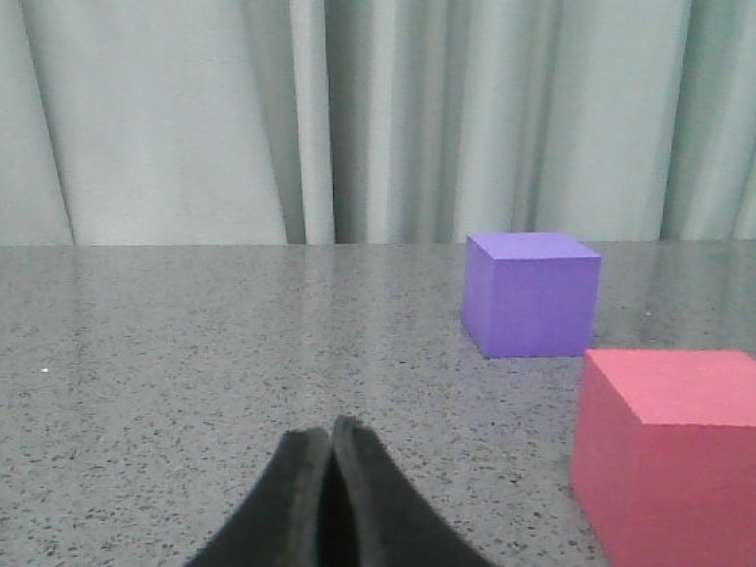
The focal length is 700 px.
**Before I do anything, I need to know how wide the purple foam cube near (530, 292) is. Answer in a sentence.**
The physical width of the purple foam cube near (530, 292) comes out to 8.1 centimeters.

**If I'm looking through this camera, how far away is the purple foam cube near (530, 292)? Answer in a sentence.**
The purple foam cube near (530, 292) lies at roughly 39.4 centimeters from the camera.

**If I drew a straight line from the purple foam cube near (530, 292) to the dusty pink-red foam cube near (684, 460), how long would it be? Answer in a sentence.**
As the crow flies, the purple foam cube near (530, 292) to the dusty pink-red foam cube near (684, 460) is 18.4 centimeters.

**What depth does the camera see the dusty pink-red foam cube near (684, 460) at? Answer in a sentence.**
The dusty pink-red foam cube near (684, 460) is at a depth of 21.9 centimeters.

